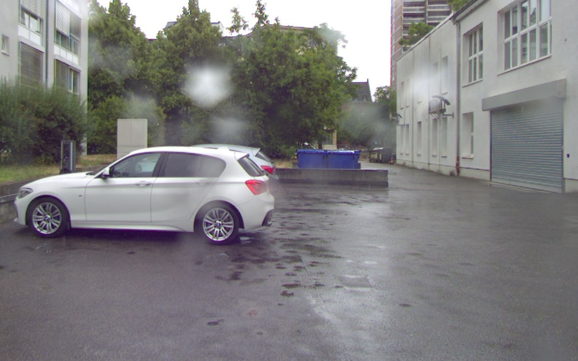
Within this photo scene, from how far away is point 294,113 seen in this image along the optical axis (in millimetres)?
27876

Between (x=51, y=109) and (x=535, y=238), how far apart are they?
38.4 feet

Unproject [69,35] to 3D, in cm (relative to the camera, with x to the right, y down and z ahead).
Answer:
(-1274, -809, 2747)

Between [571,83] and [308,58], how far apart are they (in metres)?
12.0

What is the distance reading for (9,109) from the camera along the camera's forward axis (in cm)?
1250

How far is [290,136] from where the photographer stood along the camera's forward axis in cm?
2842

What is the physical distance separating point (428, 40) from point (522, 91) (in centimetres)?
1520

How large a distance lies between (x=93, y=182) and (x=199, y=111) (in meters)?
20.0

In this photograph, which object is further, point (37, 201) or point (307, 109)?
point (307, 109)

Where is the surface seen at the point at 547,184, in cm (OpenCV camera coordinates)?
(924, 7, 2020)

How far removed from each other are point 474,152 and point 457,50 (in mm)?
5555

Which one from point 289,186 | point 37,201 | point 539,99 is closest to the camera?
point 37,201

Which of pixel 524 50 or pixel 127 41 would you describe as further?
pixel 127 41

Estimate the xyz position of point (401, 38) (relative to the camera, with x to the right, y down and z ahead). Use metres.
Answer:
(11.02, -13.67, 51.90)

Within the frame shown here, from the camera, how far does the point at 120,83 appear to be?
1500 inches

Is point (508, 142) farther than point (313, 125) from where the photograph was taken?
No

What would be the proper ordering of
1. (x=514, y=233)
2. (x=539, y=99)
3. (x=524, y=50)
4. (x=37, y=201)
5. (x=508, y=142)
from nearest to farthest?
(x=37, y=201) < (x=514, y=233) < (x=539, y=99) < (x=508, y=142) < (x=524, y=50)

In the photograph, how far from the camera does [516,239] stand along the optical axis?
8.88 metres

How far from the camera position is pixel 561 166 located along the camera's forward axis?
19.3m

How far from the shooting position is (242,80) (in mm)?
27649

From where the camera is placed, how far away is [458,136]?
97.2ft

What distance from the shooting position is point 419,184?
21231 millimetres

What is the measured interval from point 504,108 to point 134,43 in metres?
27.2
